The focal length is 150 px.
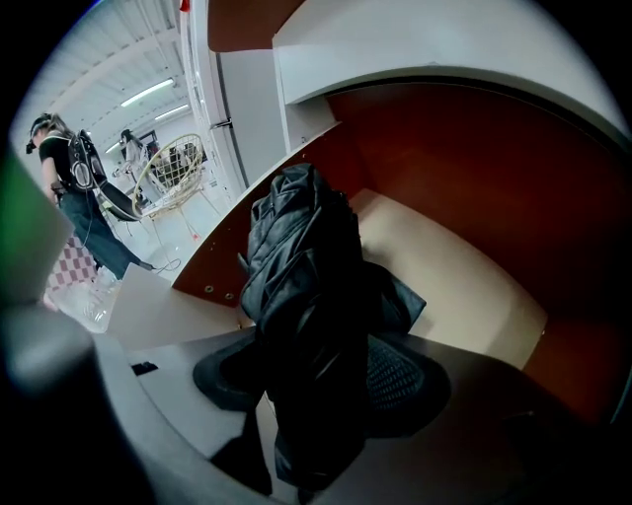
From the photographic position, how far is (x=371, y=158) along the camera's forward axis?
0.153 meters

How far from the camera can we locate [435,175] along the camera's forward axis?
0.105 meters

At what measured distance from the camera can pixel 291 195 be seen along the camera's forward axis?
9.1 centimetres

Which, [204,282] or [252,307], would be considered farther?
[204,282]

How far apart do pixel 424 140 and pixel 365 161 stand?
83mm

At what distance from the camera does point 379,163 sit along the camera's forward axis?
15.0cm

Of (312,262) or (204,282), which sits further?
(204,282)

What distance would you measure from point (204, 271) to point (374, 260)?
7.59 inches

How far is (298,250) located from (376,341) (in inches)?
2.43

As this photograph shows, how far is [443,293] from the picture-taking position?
0.370ft

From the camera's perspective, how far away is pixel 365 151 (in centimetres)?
15.1

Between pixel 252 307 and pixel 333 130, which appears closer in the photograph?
pixel 252 307

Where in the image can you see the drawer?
(464, 286)

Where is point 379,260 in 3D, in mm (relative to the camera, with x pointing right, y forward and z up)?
(64, 154, -6)

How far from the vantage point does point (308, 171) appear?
0.098m

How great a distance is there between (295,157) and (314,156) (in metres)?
0.022

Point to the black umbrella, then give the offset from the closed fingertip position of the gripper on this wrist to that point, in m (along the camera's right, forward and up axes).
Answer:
(296, 246), offset (-0.005, -0.030, 0.058)

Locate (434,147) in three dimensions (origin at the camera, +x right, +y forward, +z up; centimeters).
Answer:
(9.2, 8.7, 8.6)

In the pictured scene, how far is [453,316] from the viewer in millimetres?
101
